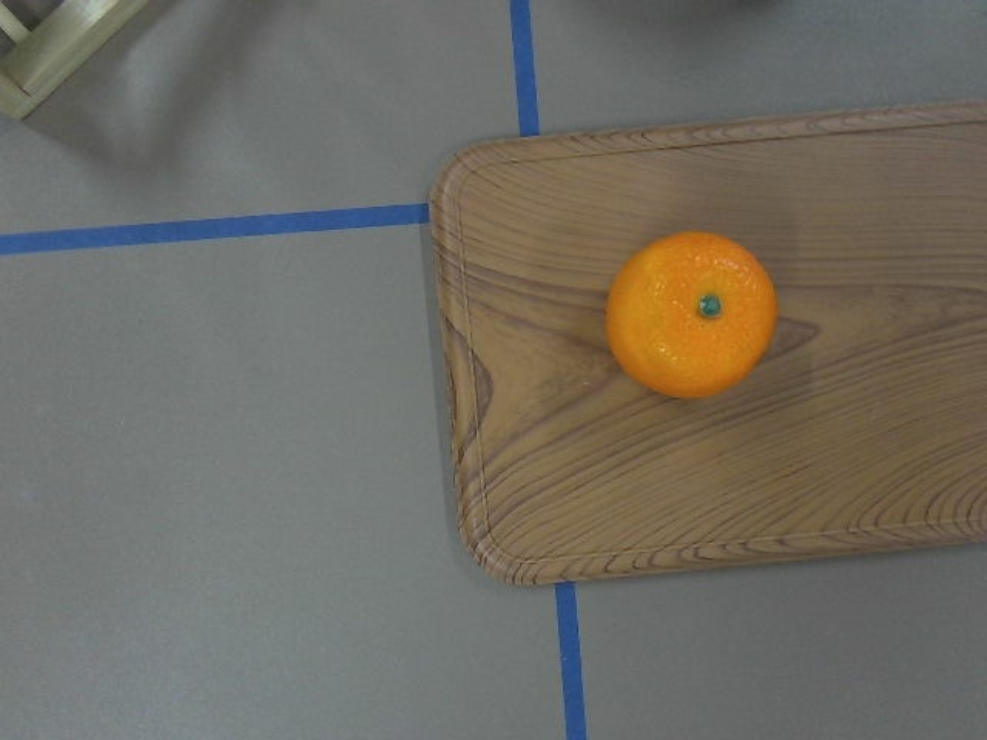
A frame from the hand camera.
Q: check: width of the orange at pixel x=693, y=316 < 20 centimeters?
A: Yep.
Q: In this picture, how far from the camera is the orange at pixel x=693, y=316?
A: Its depth is about 30.0 centimeters.
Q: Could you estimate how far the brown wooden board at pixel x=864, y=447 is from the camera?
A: Its depth is about 35.4 centimeters.
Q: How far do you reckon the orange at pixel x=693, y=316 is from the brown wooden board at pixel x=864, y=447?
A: Best guess: 12.9 centimeters.
